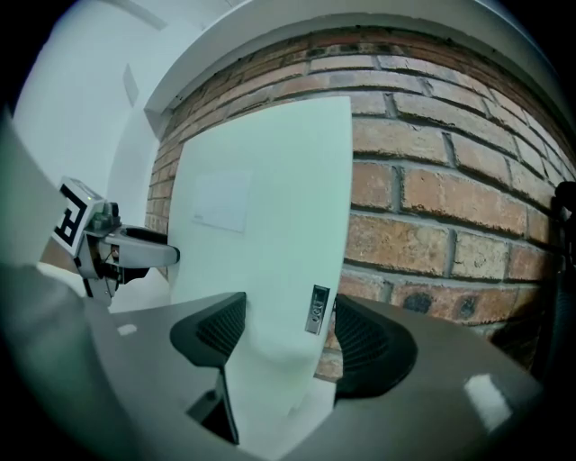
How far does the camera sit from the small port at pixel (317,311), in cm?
approximately 8 centimeters
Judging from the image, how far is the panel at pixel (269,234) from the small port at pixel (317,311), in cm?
approximately 6 centimeters
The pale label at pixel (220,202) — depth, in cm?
approximately 11 centimeters
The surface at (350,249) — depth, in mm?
approximately 131 millimeters
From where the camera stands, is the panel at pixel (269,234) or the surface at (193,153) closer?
the panel at pixel (269,234)
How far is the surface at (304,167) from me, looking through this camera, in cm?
approximately 8 centimeters
